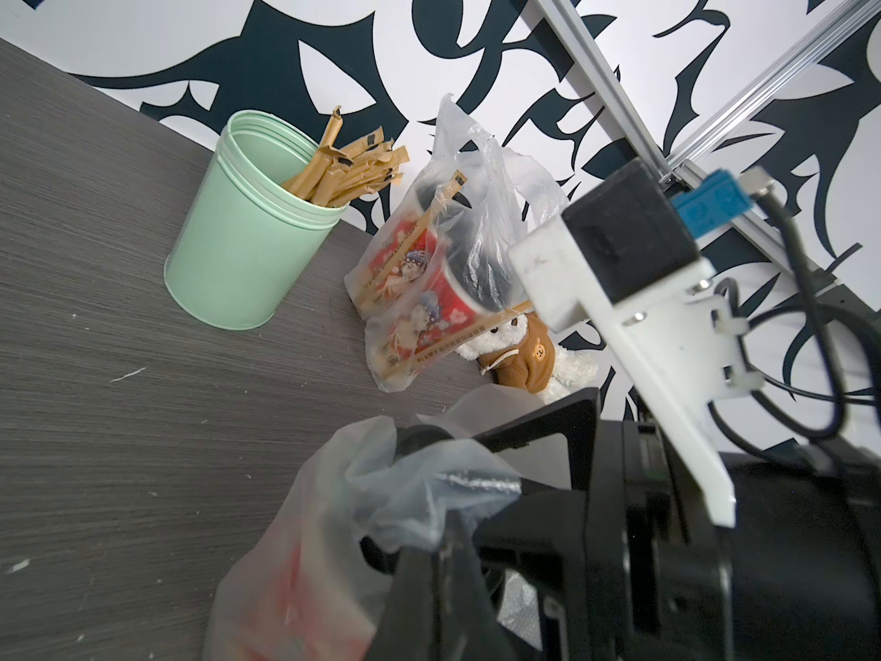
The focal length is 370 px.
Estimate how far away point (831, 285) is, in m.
0.53
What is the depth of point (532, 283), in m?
0.12
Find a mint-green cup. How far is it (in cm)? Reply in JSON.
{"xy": [252, 232], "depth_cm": 28.3}
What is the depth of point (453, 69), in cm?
53.0
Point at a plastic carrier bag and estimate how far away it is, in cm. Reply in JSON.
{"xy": [465, 294], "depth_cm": 36.4}
